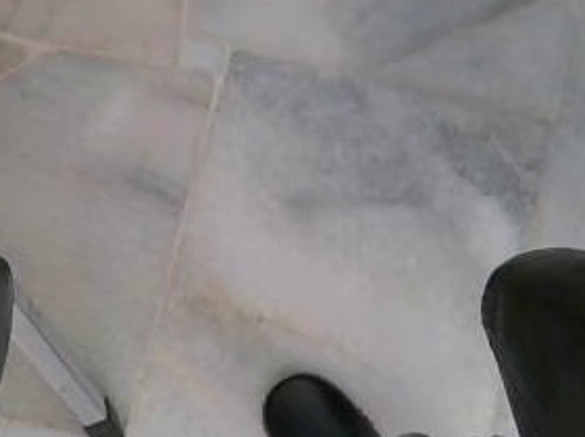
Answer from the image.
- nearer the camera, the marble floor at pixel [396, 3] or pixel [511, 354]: pixel [511, 354]
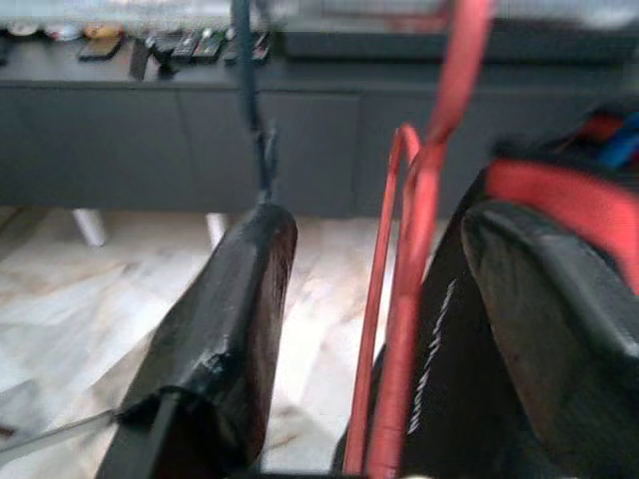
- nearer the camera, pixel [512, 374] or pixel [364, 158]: pixel [512, 374]
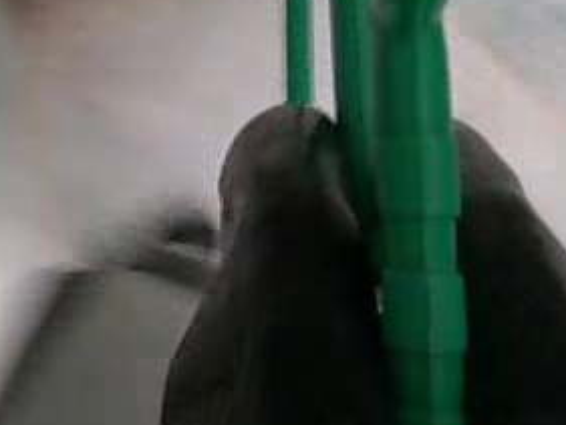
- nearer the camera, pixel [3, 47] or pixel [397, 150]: pixel [397, 150]
